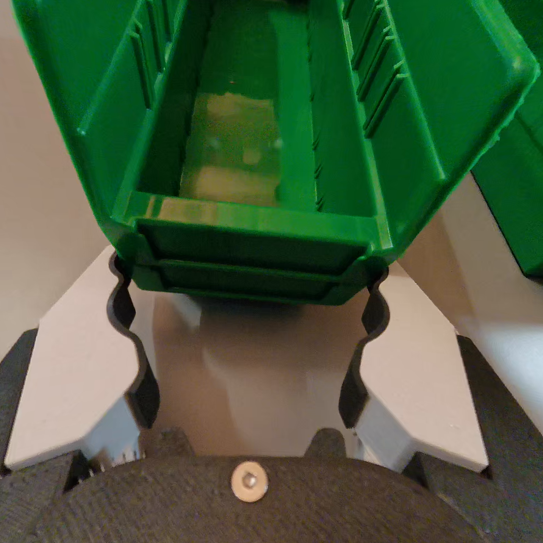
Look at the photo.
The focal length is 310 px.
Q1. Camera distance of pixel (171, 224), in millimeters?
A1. 95 mm

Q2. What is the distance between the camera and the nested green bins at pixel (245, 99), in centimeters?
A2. 20.4 cm

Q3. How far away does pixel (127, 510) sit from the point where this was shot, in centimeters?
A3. 4.5 cm

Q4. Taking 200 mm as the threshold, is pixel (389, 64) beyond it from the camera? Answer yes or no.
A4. no

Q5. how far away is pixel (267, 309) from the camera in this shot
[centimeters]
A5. 17.0 cm

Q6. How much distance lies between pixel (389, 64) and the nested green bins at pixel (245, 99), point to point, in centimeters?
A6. 11.1 cm

